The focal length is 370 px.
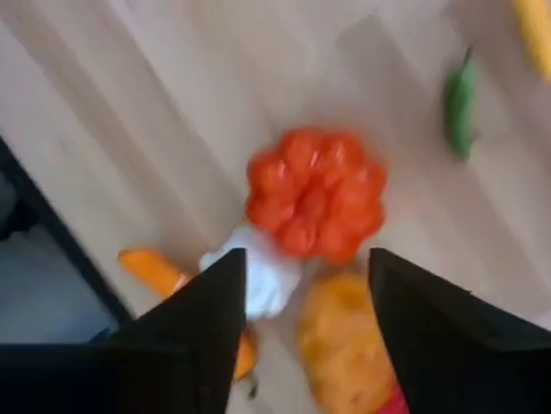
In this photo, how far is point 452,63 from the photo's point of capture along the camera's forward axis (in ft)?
0.691

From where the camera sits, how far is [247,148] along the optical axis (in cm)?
25.2

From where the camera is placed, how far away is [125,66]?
0.841ft

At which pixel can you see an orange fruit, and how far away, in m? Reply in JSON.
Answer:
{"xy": [343, 338], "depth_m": 0.213}

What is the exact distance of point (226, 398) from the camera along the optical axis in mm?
81

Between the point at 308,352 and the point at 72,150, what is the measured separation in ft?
0.737

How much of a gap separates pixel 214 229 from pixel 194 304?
20.5 centimetres

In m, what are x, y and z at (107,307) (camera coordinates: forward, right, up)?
(0.314, -0.141, -0.084)

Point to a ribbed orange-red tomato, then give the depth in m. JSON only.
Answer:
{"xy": [317, 196], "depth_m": 0.192}

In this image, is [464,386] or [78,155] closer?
[464,386]

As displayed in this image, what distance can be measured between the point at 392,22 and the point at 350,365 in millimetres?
198

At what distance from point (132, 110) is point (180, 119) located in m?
0.037

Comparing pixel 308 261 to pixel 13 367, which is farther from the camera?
pixel 308 261

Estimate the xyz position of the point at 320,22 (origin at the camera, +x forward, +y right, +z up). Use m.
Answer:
(0.221, 0.027, 0.110)

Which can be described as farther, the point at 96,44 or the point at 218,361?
the point at 96,44

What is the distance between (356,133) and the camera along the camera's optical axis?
23.3 cm

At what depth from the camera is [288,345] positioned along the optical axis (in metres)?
0.285

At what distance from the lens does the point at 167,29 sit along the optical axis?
24.3 cm

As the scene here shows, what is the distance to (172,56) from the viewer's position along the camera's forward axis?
247mm

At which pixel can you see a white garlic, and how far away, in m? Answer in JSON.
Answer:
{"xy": [262, 276], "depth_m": 0.224}
